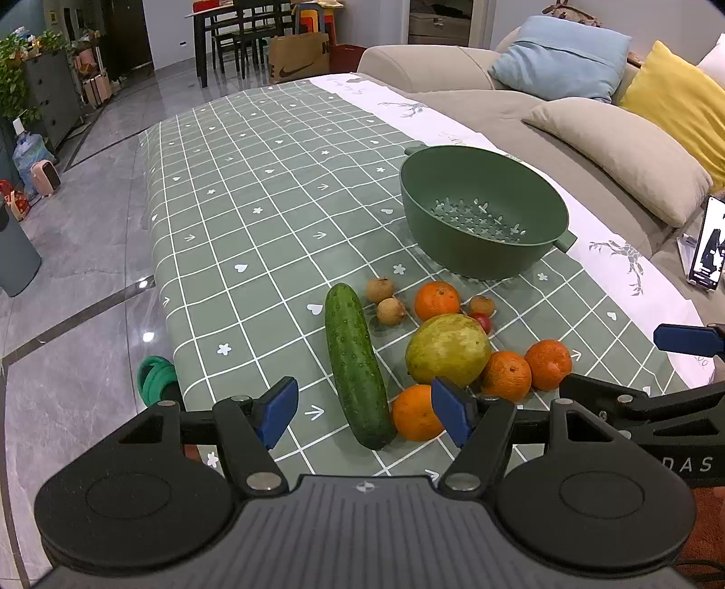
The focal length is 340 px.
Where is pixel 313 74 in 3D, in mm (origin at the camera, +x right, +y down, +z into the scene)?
(-387, -1714, 2110)

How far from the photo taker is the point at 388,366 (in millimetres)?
294

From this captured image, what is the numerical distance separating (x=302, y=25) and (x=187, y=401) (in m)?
2.95

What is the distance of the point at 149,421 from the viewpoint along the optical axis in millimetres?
76

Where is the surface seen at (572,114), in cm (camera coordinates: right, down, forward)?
(46.2, -41.8, 56.2)

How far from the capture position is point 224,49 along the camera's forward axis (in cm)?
270.4

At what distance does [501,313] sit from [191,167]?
0.55 m

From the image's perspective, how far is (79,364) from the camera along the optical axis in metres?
0.69

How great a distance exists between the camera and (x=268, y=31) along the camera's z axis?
2095 mm

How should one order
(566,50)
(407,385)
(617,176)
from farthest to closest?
1. (566,50)
2. (617,176)
3. (407,385)

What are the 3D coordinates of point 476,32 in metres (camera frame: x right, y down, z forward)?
(0.949, -2.309, 2.084)

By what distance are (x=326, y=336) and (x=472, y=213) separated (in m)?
0.27

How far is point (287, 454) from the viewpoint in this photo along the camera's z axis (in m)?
0.24

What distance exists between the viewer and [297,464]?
238 millimetres

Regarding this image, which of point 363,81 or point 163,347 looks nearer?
point 163,347

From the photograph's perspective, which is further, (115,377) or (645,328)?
(115,377)

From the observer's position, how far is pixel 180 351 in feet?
0.95

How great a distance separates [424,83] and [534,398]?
91.3 centimetres

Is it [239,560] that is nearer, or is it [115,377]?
[239,560]

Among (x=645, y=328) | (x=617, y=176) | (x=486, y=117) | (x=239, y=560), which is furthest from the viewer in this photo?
(x=486, y=117)

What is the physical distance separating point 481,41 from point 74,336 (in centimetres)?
325.1

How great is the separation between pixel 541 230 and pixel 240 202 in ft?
1.31

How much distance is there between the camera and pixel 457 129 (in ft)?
2.01
